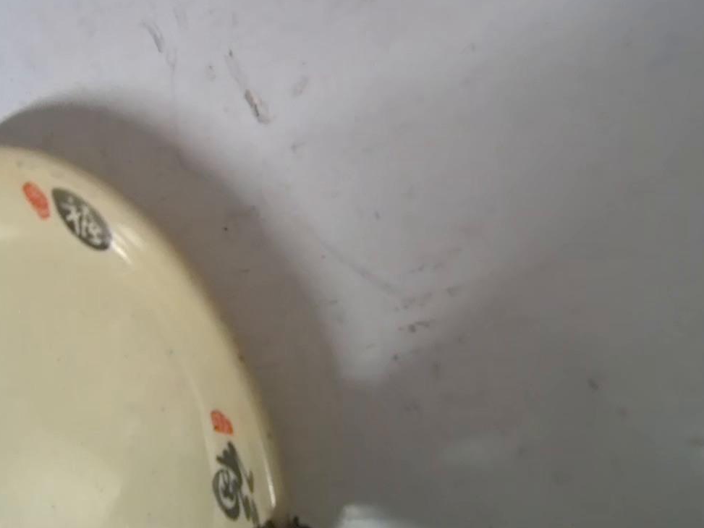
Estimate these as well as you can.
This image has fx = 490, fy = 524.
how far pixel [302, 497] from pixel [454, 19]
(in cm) That's roughly 9.8 cm.
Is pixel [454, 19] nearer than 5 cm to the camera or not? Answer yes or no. no
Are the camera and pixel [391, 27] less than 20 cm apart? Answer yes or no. yes
